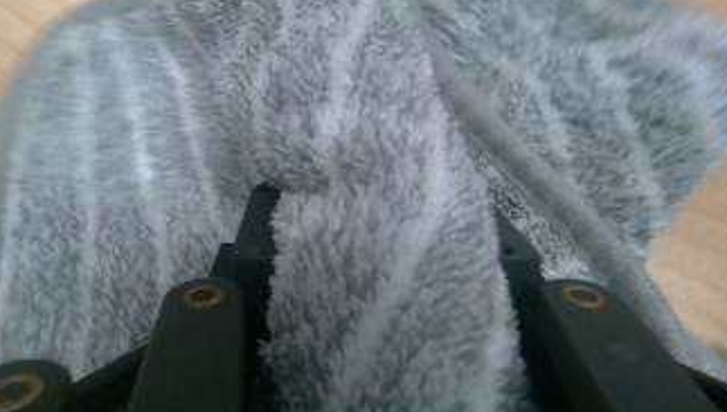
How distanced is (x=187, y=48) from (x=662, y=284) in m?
0.122

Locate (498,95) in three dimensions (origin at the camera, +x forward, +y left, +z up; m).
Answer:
(0.113, -0.030, 0.025)

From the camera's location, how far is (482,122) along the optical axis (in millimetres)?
108

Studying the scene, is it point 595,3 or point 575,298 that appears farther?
point 595,3

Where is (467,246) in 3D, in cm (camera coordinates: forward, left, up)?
(7.5, -1.5, -0.6)

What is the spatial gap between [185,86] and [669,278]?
122mm

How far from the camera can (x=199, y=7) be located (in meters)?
0.111

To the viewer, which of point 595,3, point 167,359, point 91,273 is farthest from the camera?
point 595,3

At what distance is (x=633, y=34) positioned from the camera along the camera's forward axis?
0.115 metres

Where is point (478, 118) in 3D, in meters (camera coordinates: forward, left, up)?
(0.108, -0.025, 0.019)

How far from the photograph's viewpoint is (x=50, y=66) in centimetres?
10.7

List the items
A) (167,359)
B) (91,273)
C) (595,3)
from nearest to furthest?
1. (167,359)
2. (91,273)
3. (595,3)

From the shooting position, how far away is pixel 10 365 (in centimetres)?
5.8

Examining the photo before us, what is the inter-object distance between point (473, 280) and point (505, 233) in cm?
1.7

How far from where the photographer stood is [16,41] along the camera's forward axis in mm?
121

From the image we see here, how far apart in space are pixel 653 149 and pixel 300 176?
3.03 inches

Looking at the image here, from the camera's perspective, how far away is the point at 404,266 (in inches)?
2.84

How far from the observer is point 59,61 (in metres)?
0.107

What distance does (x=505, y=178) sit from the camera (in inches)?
4.18

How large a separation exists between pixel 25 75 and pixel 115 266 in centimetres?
5.5

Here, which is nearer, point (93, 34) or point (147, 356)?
point (147, 356)

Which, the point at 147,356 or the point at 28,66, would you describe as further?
the point at 28,66

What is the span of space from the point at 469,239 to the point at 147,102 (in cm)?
7.8
